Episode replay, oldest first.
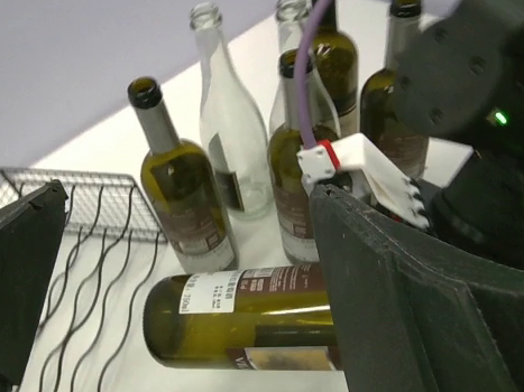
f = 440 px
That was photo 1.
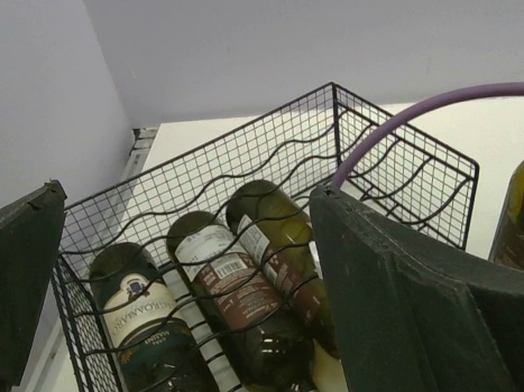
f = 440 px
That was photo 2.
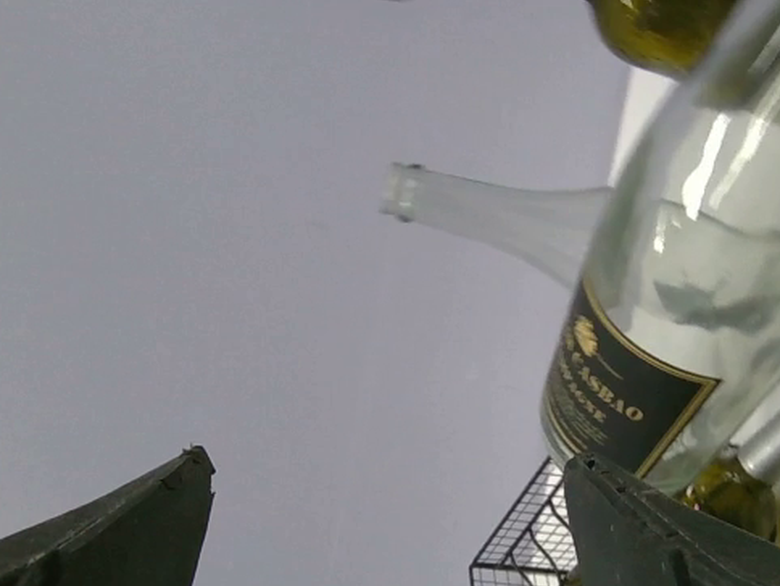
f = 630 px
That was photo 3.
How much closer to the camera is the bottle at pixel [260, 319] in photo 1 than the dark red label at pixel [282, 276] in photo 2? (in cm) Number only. 10.4
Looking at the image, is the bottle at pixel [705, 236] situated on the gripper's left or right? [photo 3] right
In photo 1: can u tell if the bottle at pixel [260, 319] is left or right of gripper right
